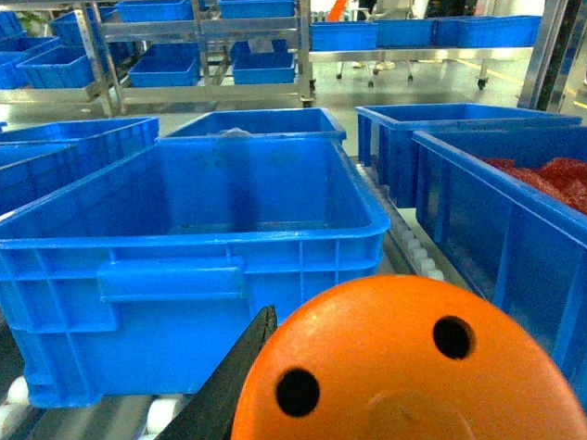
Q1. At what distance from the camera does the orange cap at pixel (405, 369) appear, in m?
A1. 0.063

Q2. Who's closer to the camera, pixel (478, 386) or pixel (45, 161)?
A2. pixel (478, 386)

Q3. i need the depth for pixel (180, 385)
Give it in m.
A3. 0.327

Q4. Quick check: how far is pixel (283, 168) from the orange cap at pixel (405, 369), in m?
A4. 0.616

